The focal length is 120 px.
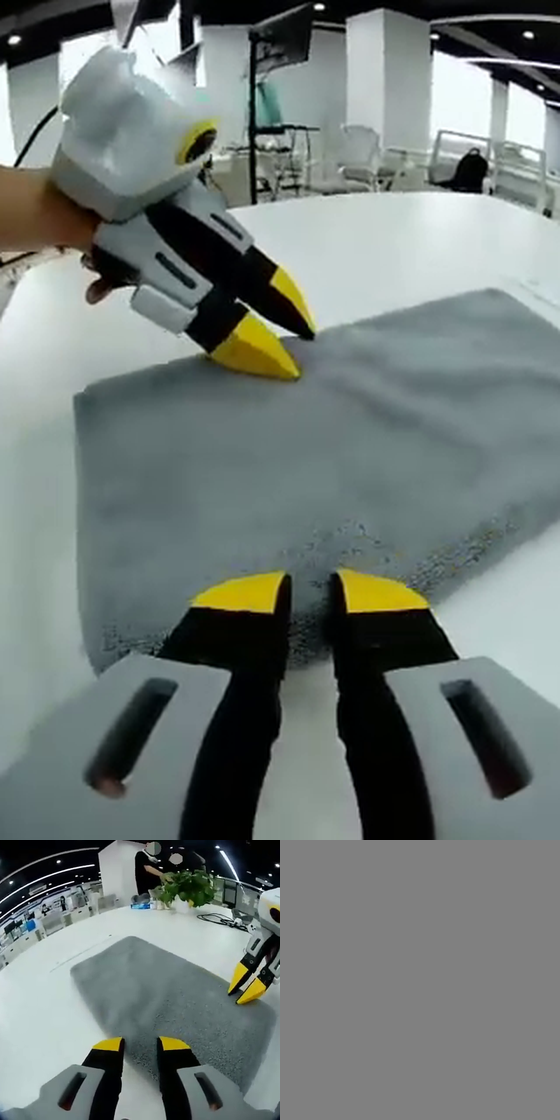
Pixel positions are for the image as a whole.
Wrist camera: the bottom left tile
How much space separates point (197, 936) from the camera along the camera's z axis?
36.0 cm

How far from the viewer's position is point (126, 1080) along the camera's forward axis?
102 millimetres

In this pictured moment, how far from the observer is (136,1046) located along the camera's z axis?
0.128 metres

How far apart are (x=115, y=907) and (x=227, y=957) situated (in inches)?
110.96

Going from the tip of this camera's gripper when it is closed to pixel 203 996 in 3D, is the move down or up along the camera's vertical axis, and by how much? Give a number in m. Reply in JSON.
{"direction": "up", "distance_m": 0.028}

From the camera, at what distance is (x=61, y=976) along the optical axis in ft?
0.865

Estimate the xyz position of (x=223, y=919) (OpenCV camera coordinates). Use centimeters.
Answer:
(49.1, -36.4, 54.8)

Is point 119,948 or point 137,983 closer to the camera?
point 137,983

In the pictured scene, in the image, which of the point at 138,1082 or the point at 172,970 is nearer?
the point at 138,1082

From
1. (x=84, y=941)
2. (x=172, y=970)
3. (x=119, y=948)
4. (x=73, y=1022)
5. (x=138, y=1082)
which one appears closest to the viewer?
(x=138, y=1082)

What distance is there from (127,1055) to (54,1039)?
11.9cm

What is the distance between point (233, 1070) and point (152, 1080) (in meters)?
0.095

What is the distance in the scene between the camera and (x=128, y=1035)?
0.139 metres

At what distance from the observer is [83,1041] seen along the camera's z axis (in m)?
0.141

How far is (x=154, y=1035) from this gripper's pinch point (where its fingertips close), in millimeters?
21

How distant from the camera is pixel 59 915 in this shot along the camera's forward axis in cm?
193.4

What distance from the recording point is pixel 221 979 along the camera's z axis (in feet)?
0.614

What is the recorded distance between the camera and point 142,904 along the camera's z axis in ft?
2.577

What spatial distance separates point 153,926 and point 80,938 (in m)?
0.303

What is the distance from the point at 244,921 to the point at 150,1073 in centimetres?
87.8

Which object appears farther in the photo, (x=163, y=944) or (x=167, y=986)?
(x=163, y=944)

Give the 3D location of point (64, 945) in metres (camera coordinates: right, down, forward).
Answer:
(-0.321, -0.146, 0.436)

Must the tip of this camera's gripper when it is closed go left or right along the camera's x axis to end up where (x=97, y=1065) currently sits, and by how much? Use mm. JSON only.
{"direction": "left", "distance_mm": 31}

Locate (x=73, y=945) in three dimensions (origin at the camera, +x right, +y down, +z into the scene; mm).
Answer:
(-254, -132, 410)

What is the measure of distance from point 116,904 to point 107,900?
0.807 ft

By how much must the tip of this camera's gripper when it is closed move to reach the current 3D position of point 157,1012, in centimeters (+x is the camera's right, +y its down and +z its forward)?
(1.9, -1.1, 3.4)

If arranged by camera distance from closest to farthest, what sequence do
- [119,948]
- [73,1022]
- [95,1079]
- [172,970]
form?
[95,1079], [73,1022], [172,970], [119,948]
